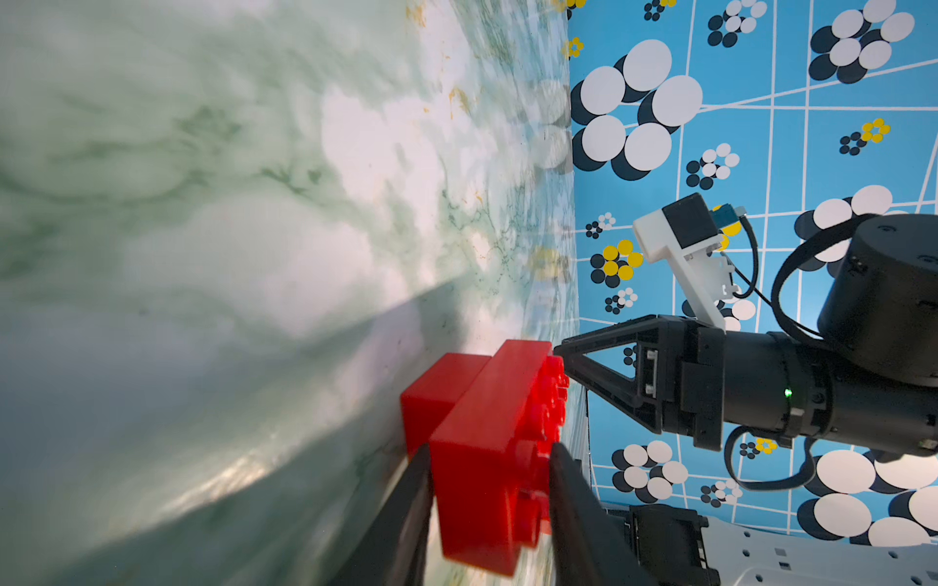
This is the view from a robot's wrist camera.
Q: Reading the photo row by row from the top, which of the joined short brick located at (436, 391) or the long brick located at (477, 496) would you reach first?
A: the joined short brick
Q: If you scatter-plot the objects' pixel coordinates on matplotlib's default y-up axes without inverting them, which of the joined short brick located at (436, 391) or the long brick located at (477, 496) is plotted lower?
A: the joined short brick
